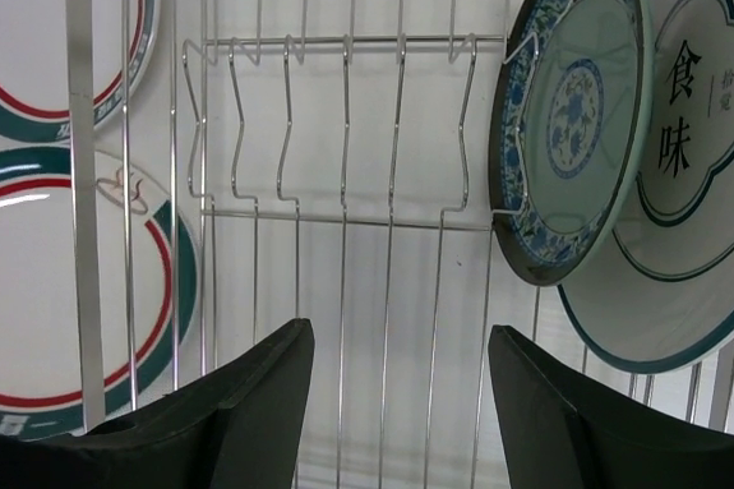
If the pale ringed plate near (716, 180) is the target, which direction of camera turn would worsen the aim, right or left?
left

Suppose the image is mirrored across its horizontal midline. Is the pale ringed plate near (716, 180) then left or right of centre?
right

